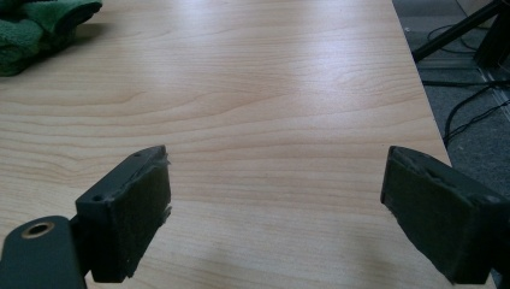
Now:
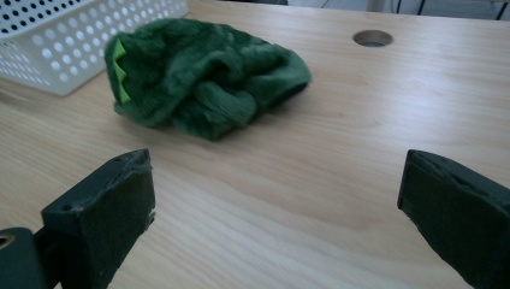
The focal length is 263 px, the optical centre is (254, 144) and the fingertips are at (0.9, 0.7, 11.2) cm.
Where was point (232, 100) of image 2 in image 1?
[7, 26]
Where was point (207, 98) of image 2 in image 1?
out of view
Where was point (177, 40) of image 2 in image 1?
out of view
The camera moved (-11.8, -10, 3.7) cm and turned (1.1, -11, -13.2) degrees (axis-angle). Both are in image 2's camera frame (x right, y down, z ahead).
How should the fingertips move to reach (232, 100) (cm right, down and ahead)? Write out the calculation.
Same point in image 1: (7, 26)
Lens distortion: small
Without the rotation = (7, 26) rotated by (-1.1, 11, 13.2) degrees = (116, 6)
Disparity in x = 116 − 232 = -116 px
Pixels from centre = 116 − 254 = -138 px
Depth = (focal length × move right − pixels from centre × move ahead) / disparity = (263 × (-11.8) − (-138) × 3.7) / (-116) = (-3103.4 − (-510.6)) / (-116) = -2592.8 / (-116) = 22.4 cm
Right of the camera = (x − centre x) × depth / focal length = (232 − 254) × 22.4 / 263 = -1.9 cm
Down from the camera = (y − centre y) × depth / focal length = (100 − 144) × 22.4 / 263 = -3.7 cm
Offset = (right, down, depth) − fingertips = (-1.9, -3.7, 22.4) − (0.9, 0.7, 11.2) = (-2.8, -4.4, 11.2) cm
Between the fingers? no
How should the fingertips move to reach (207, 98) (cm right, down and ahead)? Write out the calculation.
Same point in image 1: out of view, so can't triangulate
Depth ≈ 22.4 cm
Right of the camera = (x − centre x) × depth / focal length = (207 − 254) × 22.4 / 263 = -4.0 cm
Down from the camera = (y − centre y) × depth / focal length = (98 − 144) × 22.4 / 263 = -3.9 cm
Offset = (right, down, depth) − fingertips = (-4.0, -3.9, 22.4) − (0.9, 0.7, 11.2) = (-4.9, -4.6, 11.2) cm
Between the fingers? no
